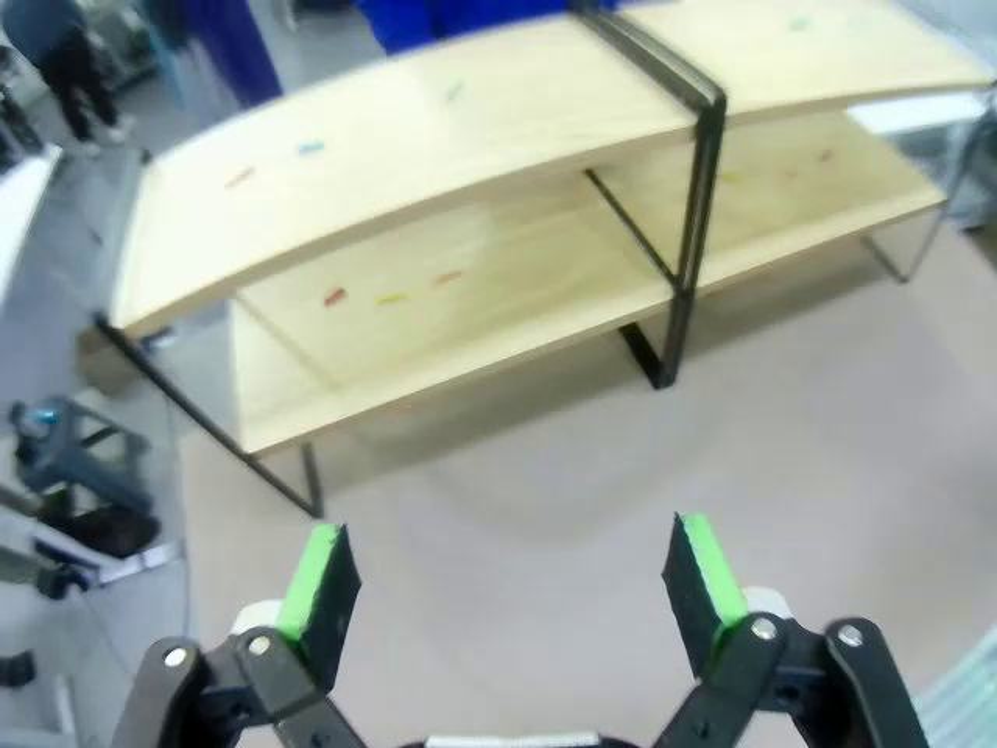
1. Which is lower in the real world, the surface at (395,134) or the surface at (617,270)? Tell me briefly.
The one that's lower is the surface at (617,270).
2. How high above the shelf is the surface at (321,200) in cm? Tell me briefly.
Measured up from the shelf, the surface at (321,200) is at 18 cm.
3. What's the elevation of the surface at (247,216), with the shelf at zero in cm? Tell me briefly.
The surface at (247,216) is 18 cm above the shelf.
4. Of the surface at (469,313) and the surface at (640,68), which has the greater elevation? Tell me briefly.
Of the surface at (469,313) and the surface at (640,68), the surface at (640,68) is higher.
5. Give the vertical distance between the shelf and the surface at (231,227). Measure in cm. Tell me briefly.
Relative to the shelf, the height of the surface at (231,227) is 18 cm.
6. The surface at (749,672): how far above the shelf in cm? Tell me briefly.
The surface at (749,672) is 29 cm above the shelf.
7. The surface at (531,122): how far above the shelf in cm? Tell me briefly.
Relative to the shelf, the height of the surface at (531,122) is 18 cm.
